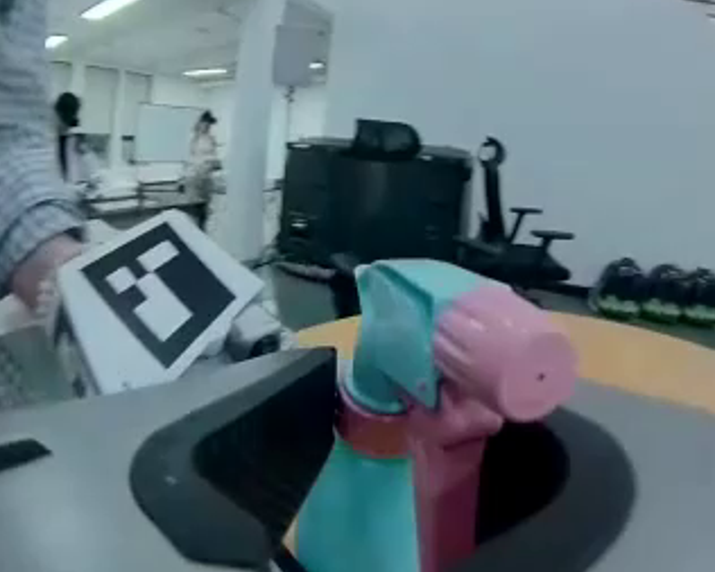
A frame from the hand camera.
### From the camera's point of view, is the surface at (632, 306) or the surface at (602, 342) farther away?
Of the surface at (602, 342) and the surface at (632, 306), the one with the larger depth is the surface at (632, 306).

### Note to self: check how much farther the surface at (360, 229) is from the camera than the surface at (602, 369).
The depth of the surface at (360, 229) exceeds that of the surface at (602, 369) by 1.00 metres.

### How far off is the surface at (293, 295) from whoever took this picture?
From where the picture was taken, the surface at (293, 295) is about 2.26 metres away.

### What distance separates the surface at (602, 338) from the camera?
The camera's distance to the surface at (602, 338) comes out to 0.57 metres.

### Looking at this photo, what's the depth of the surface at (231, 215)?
Seen from the camera, the surface at (231, 215) lies at a depth of 2.51 metres.

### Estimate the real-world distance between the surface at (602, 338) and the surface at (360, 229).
The surface at (602, 338) and the surface at (360, 229) sit about 1.08 metres from each other.

